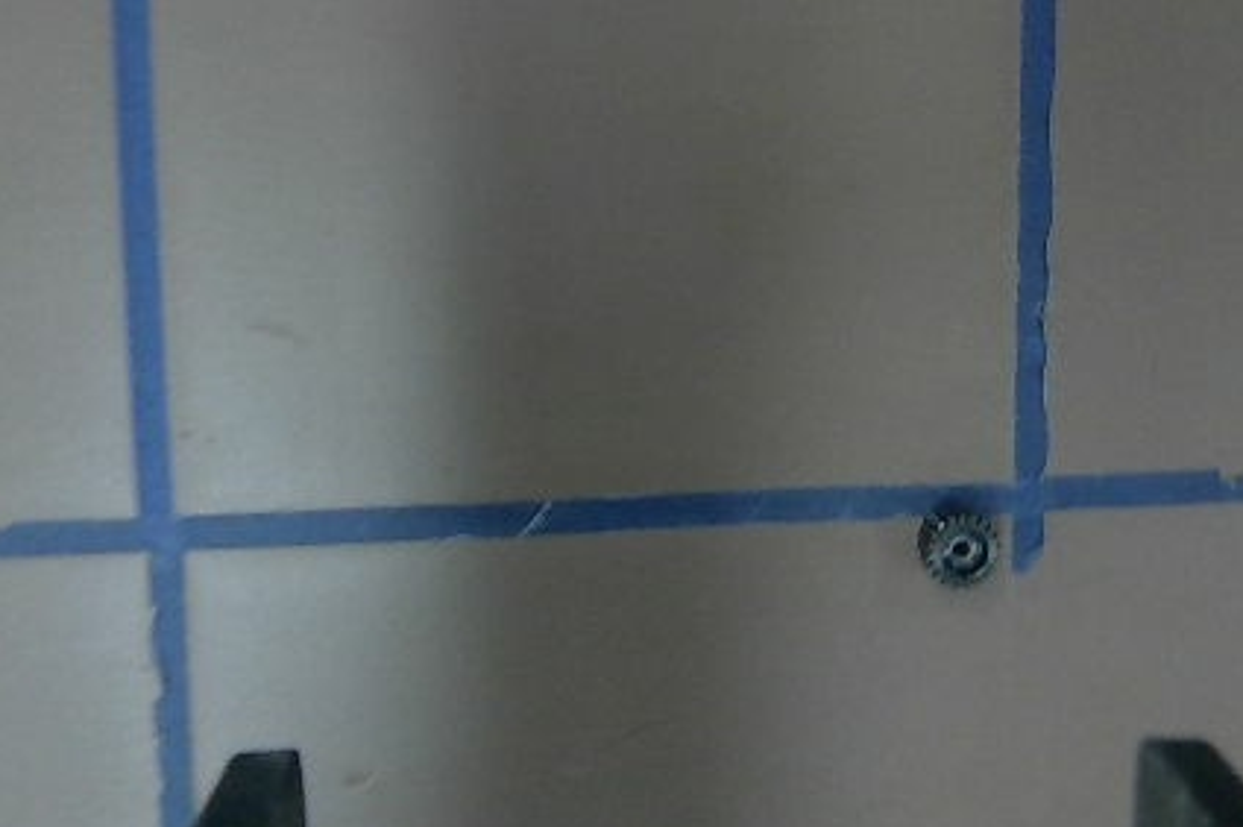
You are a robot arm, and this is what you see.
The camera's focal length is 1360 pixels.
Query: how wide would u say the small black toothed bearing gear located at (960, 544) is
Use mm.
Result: about 23 mm
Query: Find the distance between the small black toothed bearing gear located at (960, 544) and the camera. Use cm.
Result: about 38.6 cm
